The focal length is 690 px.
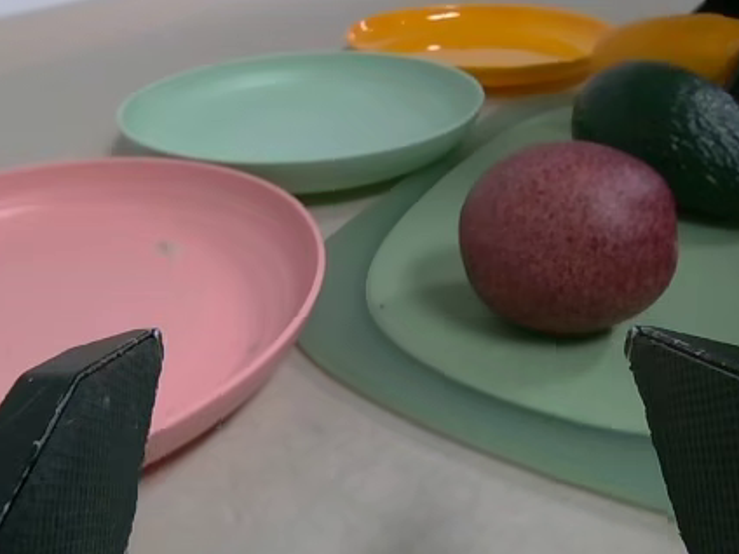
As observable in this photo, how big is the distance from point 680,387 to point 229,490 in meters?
0.114

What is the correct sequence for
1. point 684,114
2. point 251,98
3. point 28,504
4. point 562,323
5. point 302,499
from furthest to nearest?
point 251,98
point 684,114
point 562,323
point 302,499
point 28,504

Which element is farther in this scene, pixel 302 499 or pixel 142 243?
pixel 142 243

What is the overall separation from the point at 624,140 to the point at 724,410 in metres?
0.213

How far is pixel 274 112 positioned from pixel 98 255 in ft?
0.555

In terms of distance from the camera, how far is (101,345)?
3.51 inches

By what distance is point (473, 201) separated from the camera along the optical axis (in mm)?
205

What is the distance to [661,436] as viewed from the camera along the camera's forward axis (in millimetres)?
94

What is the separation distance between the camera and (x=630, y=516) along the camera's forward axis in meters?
0.157

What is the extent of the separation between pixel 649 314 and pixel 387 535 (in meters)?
0.115

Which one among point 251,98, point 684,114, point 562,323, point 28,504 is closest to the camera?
point 28,504

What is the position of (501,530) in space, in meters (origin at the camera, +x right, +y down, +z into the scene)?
(0.030, 0.057, 0.155)

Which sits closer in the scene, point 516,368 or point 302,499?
point 302,499

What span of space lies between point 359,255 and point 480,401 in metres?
0.087

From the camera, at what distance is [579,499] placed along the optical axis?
0.530ft

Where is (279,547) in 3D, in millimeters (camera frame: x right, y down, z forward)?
(-20, 61, 152)

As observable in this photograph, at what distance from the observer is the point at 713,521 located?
0.265 ft

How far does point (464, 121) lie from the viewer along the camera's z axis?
322 millimetres

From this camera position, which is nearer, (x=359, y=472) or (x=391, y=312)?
(x=359, y=472)

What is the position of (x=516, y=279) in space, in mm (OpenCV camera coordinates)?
(41, 1, 193)

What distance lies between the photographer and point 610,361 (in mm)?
199

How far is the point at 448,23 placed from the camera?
53.6 centimetres

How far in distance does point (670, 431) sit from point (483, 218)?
0.114 m
